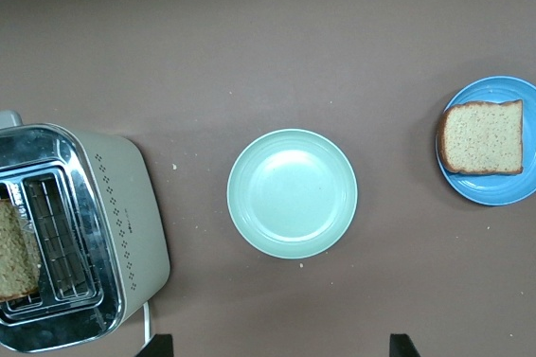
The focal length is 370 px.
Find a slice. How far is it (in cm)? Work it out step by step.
Location: (478, 132)
Endpoints: (437, 136), (521, 136)
Size in pixels = 521 - 437 = 84 px
Real size: about 13.2 cm
Depth = focal length * real size / size in pixels = 370 * 13.2 / 84 = 58.1 cm
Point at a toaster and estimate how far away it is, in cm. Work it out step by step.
Location: (79, 189)
Endpoints: (84, 131), (84, 342)
Size in pixels = 342 - 131 = 211 px
Real size: about 24.2 cm
Depth = focal length * real size / size in pixels = 370 * 24.2 / 211 = 42.4 cm
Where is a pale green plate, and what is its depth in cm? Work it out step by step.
Location: (291, 185)
Endpoints: (227, 193), (356, 193)
Size in pixels = 356 - 227 = 129 px
Real size: about 19.7 cm
Depth = focal length * real size / size in pixels = 370 * 19.7 / 129 = 56.5 cm
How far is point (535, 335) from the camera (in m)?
0.618
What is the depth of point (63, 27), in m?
0.546
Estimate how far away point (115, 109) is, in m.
0.560
